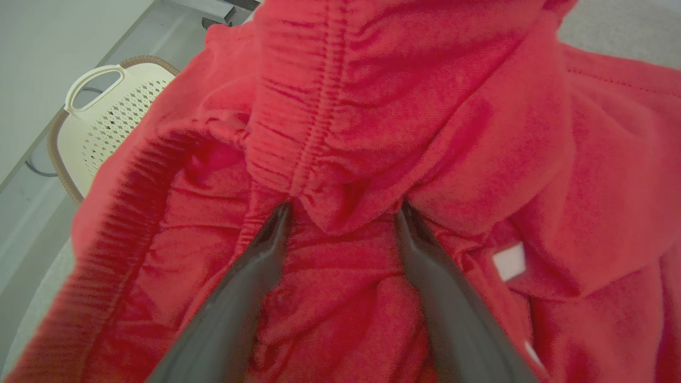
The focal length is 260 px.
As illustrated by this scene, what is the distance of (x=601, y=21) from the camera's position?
150 mm

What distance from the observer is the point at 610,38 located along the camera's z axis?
14.4 centimetres

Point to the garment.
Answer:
(479,133)

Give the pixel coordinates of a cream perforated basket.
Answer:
(114, 114)

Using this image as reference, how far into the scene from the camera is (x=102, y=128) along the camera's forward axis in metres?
0.479

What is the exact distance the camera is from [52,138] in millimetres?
426
